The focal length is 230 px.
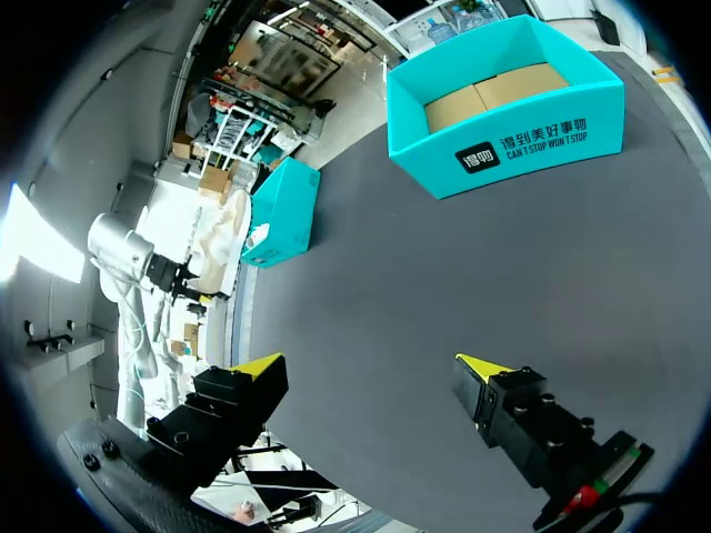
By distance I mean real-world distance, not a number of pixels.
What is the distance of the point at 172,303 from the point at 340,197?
529mm

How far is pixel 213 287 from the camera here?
466 mm

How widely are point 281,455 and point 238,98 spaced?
4533 millimetres

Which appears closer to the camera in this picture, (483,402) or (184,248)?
(483,402)

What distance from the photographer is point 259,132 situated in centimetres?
287.3

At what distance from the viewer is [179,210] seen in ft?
11.526

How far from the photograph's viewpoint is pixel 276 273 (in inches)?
33.07

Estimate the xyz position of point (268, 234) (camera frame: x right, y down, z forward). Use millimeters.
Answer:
(-285, -107, 598)

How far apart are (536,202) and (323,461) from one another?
2.386 ft

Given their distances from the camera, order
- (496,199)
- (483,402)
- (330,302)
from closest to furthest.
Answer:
(483,402) → (496,199) → (330,302)

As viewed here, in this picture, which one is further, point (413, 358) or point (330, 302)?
point (330, 302)

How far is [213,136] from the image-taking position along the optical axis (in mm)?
2688

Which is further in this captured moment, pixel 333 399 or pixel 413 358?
pixel 333 399

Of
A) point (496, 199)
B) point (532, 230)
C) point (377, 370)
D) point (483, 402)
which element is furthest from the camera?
point (377, 370)

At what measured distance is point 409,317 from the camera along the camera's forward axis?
0.394 m

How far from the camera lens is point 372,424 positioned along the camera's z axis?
15.33 inches

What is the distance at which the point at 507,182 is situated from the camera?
1.013 ft

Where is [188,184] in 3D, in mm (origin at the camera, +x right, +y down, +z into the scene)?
(-3893, -1891, 3579)

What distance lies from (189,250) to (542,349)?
4.476 m

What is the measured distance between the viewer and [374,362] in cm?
42.3

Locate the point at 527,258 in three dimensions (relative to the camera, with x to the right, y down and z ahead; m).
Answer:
(0.218, -0.021, 0.273)

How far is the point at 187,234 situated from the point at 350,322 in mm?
4937

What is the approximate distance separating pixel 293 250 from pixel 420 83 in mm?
589
